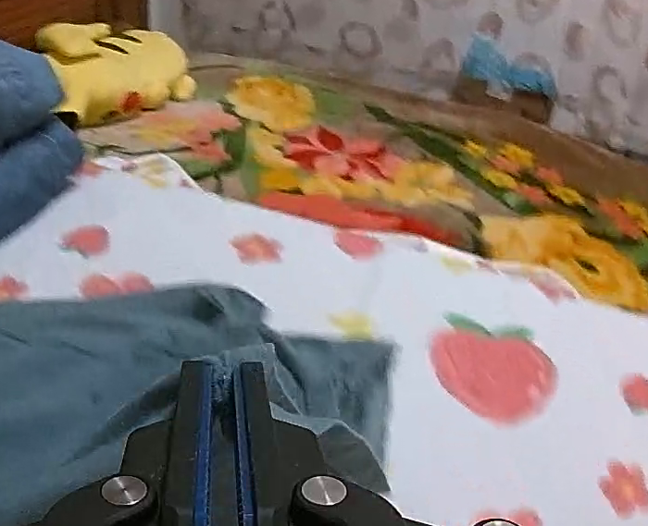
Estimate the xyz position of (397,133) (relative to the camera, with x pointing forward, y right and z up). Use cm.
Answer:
(121.6, 16.2, 27.3)

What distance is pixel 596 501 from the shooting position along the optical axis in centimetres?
26.0

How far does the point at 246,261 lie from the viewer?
385mm

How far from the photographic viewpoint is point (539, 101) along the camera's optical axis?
1691mm

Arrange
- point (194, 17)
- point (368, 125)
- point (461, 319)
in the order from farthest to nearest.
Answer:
1. point (194, 17)
2. point (368, 125)
3. point (461, 319)

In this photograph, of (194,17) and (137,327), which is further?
(194,17)

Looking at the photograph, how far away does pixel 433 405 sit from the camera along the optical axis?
30.7 cm

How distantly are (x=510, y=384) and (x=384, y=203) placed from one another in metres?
0.68

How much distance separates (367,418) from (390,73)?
6.218 feet

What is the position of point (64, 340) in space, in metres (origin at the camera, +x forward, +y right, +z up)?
(0.294, -0.141, -0.044)

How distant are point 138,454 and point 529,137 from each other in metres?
1.31

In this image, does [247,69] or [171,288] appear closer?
[171,288]

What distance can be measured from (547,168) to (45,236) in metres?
1.06

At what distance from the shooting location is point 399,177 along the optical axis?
3.506 feet

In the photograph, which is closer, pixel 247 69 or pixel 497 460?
pixel 497 460

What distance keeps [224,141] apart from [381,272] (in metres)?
0.74

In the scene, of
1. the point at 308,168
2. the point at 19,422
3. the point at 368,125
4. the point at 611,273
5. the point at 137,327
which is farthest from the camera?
the point at 368,125

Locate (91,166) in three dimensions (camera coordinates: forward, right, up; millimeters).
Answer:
(458, -196, 82)

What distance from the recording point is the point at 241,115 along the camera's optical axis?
1.18m

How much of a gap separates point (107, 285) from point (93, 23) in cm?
106.7

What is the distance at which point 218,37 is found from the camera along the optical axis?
2.15 metres

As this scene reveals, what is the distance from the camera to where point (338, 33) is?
78.24 inches

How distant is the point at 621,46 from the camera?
5.430 feet
